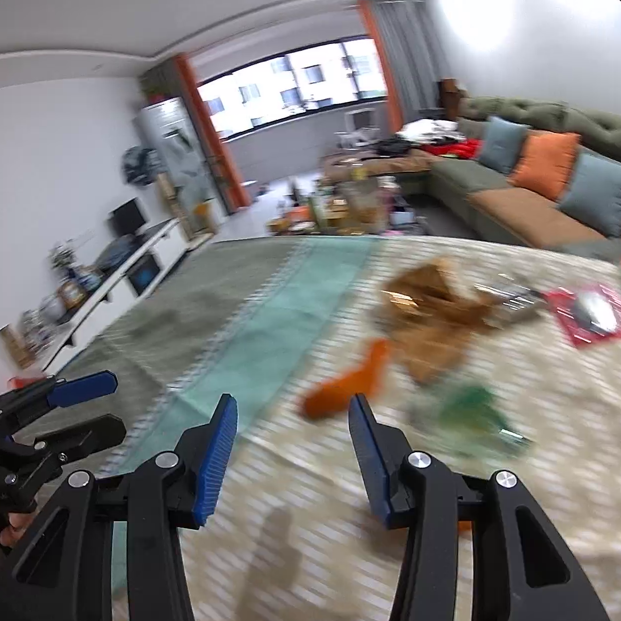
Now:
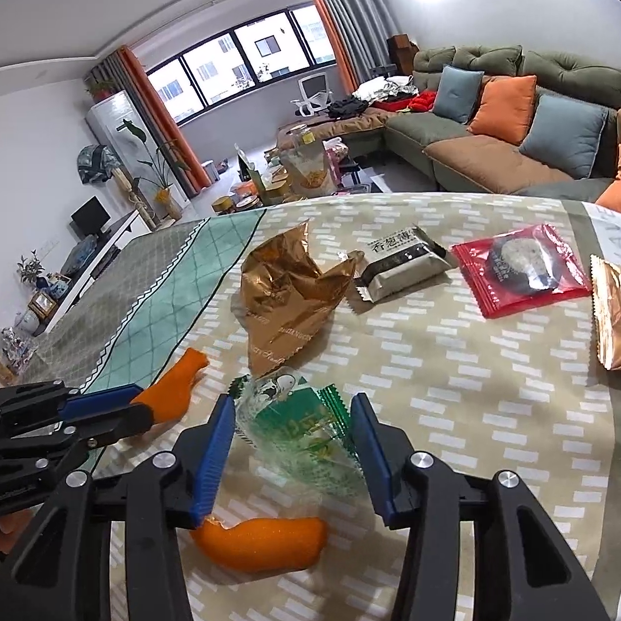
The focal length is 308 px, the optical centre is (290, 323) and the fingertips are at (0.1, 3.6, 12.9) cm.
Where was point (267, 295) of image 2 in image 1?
[416, 314]
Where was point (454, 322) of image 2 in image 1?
[554, 348]
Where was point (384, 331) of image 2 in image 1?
[509, 352]
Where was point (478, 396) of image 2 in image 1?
[576, 399]
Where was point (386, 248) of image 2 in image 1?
[498, 289]
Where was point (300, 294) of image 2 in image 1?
[441, 316]
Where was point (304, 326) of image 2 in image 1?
[453, 342]
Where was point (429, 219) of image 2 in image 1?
[523, 269]
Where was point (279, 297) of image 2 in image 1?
[427, 317]
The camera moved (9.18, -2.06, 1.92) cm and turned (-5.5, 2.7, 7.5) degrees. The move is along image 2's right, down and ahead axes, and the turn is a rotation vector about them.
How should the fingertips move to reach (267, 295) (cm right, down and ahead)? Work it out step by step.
Match in image 1: (416, 314)
Lens distortion: small
Corrected for the turn = (416, 314) rotated by (5.5, -2.7, -7.5) degrees = (396, 269)
Disparity in x = 396 − 267 = 129 px
Pixels from centre = 396 − 290 = 106 px
Depth = (focal length × move right − pixels from centre × move ahead) / disparity = (308 × 9.18 − 106 × 1.92) / 129 = (2827.44 − 203.52) / 129 = 2623.92 / 129 = 20.3 cm
Right of the camera = (x − centre x) × depth / focal length = (267 − 290) × 20.3 / 308 = -1.5 cm
Down from the camera = (y − centre y) × depth / focal length = (295 − 323) × 20.3 / 308 = -1.8 cm
Offset = (right, down, depth) − fingertips = (-1.5, -1.8, 20.3) − (0.1, 3.6, 12.9) = (-1.6, -5.4, 7.4) cm
Is that point where the fingertips would close? no
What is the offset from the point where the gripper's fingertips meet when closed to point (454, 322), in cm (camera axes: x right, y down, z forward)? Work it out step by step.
Match in image 1: (554, 348)
Lens distortion: too large to triangulate
Depth ≈ 14.3 cm
Right of the camera ≈ 8.5 cm
Down from the camera ≈ -0.1 cm
Offset = (right, down, depth) − fingertips = (8.5, -0.1, 14.3) − (0.1, 3.6, 12.9) = (8.4, -3.7, 1.4) cm
Is that point where the fingertips would close? no
